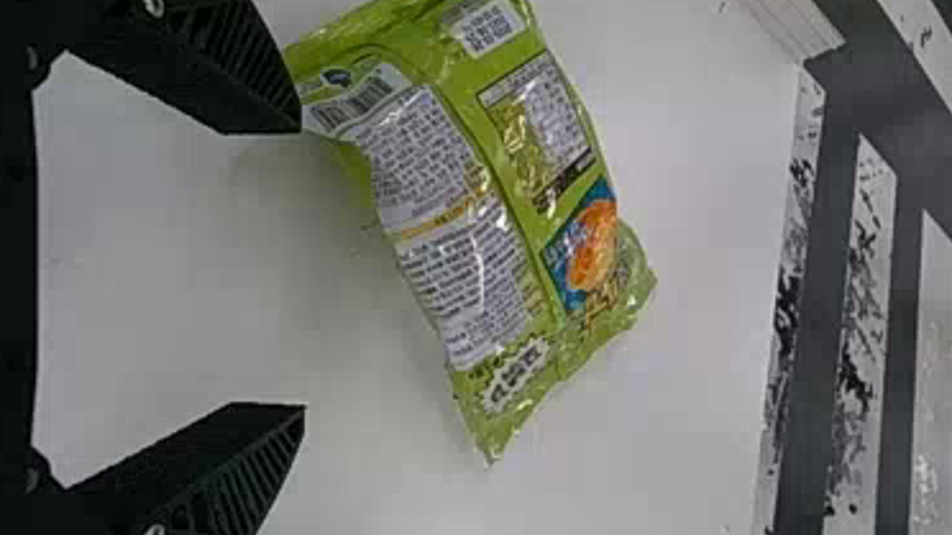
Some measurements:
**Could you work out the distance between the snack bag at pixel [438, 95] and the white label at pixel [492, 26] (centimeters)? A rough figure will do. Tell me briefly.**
Approximately 5 cm.

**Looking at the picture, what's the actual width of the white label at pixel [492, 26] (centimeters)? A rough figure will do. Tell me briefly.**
The white label at pixel [492, 26]: about 2 cm.

